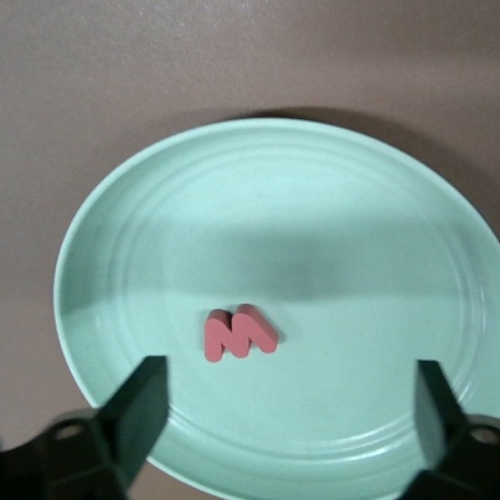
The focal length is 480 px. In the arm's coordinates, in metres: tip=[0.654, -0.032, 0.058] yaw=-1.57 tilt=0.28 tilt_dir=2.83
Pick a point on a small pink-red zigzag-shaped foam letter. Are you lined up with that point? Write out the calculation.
Small pink-red zigzag-shaped foam letter: pixel (228, 331)
Spot straight below the gripper: (311, 299)
Offset right in the picture: about -0.039 m
Offset up in the picture: about -0.016 m
Picture right, in the arm's axes = (cos(yaw), sin(yaw)) = (cos(-1.57), sin(-1.57)) = (0.001, -1.000)
Picture up, in the arm's axes = (-sin(yaw), cos(yaw)) = (1.000, 0.001)
Move = offset right * picture right + offset up * picture up = -0.039 * (0.001, -1.000) + (-0.016) * (1.000, 0.001) = (-0.016, 0.039) m
Target = tip + move = (0.654, -0.032) + (-0.016, 0.039) = (0.638, 0.007) m
Length of the move = sqrt((-0.016)^2 + 0.039^2) = 0.042 m
Lined up (within 0.02 m)? 0.042 >= 0.02, so no
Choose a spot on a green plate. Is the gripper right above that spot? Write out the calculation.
Green plate: pixel (309, 221)
Spot straight below the gripper: (311, 299)
Offset right in the picture: about 0.000 m
Offset up in the picture: about 0.039 m
Picture right, in the arm's axes = (cos(yaw), sin(yaw)) = (cos(-1.57), sin(-1.57)) = (0.001, -1.000)
Picture up, in the arm's axes = (-sin(yaw), cos(yaw)) = (1.000, 0.001)
Move = offset right * picture right + offset up * picture up = 0.000 * (0.001, -1.000) + 0.039 * (1.000, 0.001) = (0.039, 0.000) m
Target = tip + move = (0.654, -0.032) + (0.039, 0.000) = (0.693, -0.032) m
Length of the move = sqrt(0.039^2 + 0.000^2) = 0.039 m
Lined up (within 0.02 m)? 0.039 >= 0.02, so no
